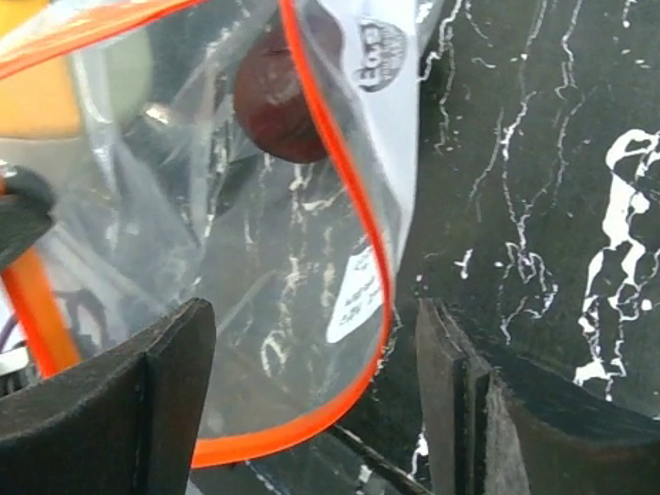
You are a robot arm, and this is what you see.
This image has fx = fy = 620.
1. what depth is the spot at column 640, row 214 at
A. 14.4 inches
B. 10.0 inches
B. 10.0 inches
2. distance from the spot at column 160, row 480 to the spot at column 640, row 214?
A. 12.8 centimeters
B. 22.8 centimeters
B. 22.8 centimeters
